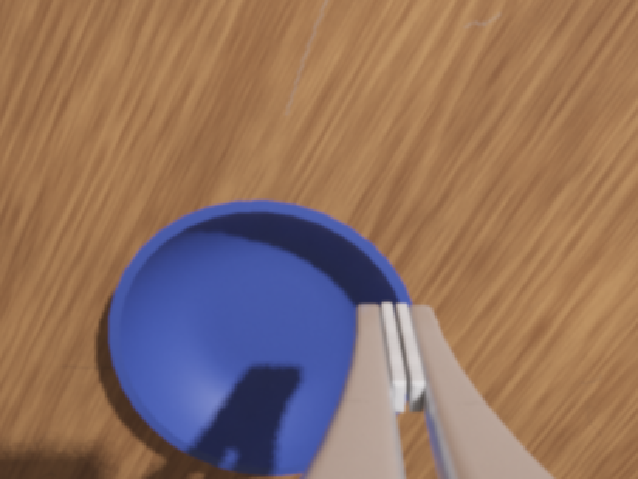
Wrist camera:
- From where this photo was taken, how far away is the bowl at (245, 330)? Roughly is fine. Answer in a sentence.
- The bowl at (245, 330) appears at a camera distance of 18 cm.
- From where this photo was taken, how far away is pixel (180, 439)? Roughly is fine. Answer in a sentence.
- Pixel (180, 439) appears at a camera distance of 18 cm.
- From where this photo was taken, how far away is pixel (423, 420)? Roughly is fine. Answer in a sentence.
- Pixel (423, 420) appears at a camera distance of 19 cm.
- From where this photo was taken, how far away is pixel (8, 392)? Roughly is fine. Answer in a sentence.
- Pixel (8, 392) appears at a camera distance of 20 cm.
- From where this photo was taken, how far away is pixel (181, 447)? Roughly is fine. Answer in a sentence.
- Pixel (181, 447) appears at a camera distance of 18 cm.
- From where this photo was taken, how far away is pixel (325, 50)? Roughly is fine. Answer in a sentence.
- Pixel (325, 50) appears at a camera distance of 16 cm.
